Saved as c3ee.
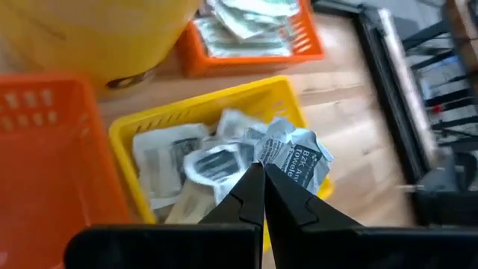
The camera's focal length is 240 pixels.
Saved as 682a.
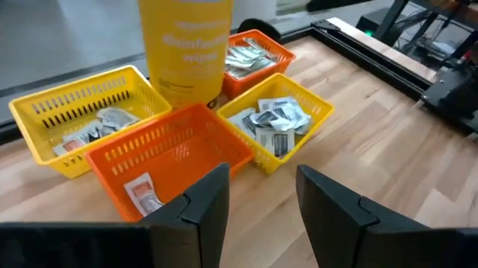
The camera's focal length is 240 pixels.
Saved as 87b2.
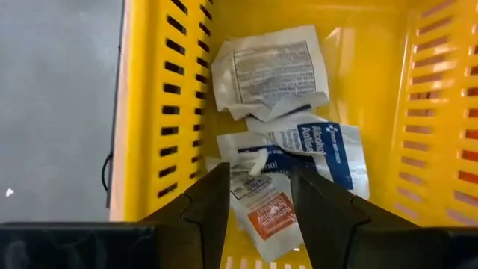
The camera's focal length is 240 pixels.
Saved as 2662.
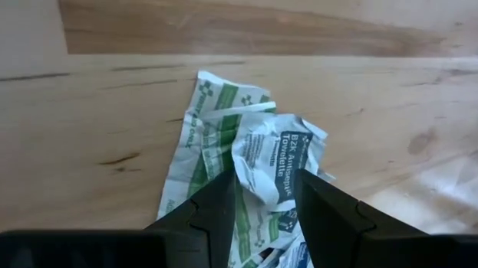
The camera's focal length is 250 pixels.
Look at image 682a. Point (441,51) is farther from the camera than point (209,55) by 2.066m.
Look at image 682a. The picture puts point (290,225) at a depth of 0.300m.
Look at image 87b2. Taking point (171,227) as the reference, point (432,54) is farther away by 0.054m.
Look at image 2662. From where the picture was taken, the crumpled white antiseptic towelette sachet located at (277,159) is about 0.118m away.
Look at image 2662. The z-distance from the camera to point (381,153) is 0.172m.
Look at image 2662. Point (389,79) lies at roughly 0.149m from the camera.
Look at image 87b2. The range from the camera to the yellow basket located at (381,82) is 0.110m.
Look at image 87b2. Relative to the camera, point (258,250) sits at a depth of 0.114m.
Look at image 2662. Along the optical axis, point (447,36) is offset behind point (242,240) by 0.038m.
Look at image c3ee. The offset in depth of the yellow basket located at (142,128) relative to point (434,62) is -2.166m.
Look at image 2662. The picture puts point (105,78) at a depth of 0.081m.
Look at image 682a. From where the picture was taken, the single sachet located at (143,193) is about 0.290m away.
